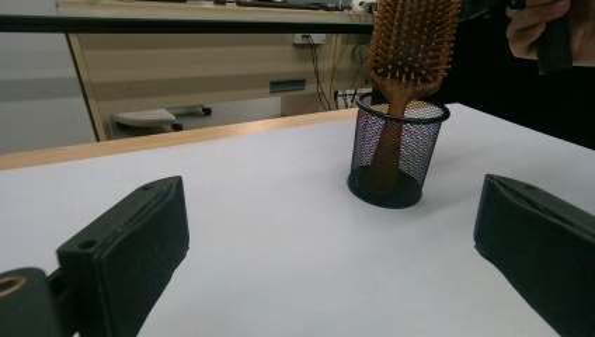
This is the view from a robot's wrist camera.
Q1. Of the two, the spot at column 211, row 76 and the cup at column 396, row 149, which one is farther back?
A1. My answer is the spot at column 211, row 76.

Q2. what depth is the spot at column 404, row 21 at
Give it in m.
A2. Close to 0.303 m.

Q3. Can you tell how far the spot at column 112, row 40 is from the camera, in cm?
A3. The depth is 114.2 cm.

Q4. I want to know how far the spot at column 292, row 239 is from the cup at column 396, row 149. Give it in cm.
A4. That's roughly 12.6 cm.

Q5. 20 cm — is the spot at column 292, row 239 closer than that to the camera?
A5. No

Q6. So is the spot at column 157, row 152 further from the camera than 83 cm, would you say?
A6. No

